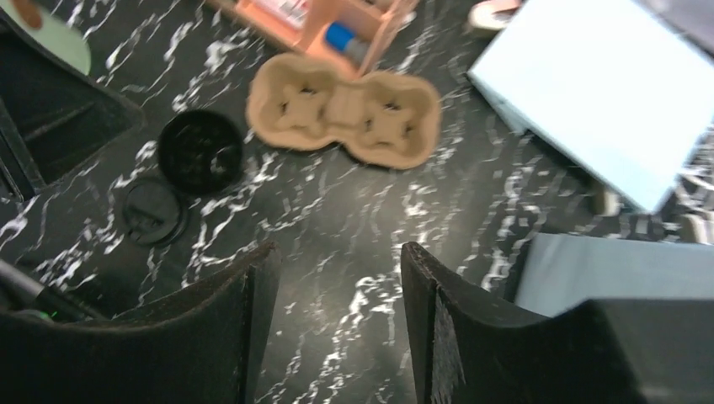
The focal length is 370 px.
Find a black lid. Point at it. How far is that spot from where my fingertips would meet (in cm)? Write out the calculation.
Where the fingertips would meet: pixel (338, 249), depth ~ 14.9 cm
Black lid: pixel (155, 212), depth ~ 44.0 cm
Ahead = object depth - fingertip depth = 44.0 - 14.9 = 29.1 cm
Right of the fingertips ~ -23.8 cm
Down from the fingertips ~ -0.9 cm
Distance = sqrt(ahead**2 + right**2 + down**2) = sqrt(29.1**2 + (-23.8)**2 + (-0.9)**2) = 37.6 cm
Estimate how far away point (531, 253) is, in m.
0.46
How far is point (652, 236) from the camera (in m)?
0.47
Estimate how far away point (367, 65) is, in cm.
41.1
